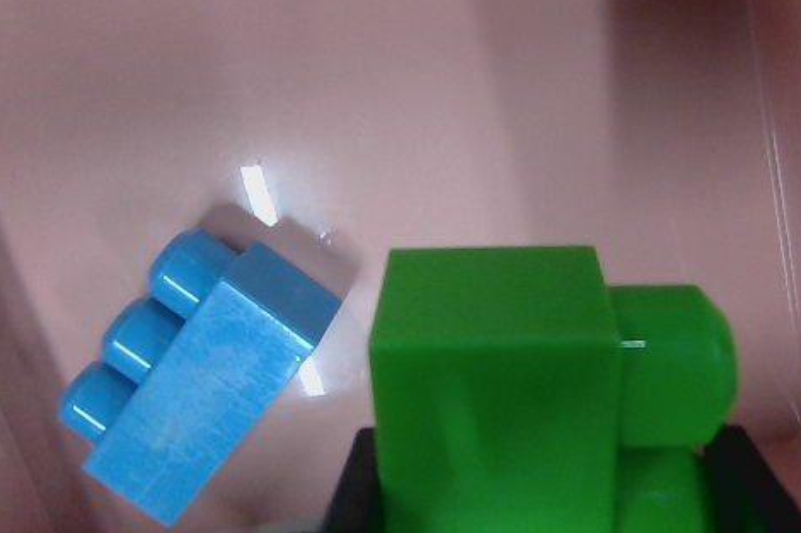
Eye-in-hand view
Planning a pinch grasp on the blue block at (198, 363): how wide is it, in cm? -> 5.8 cm
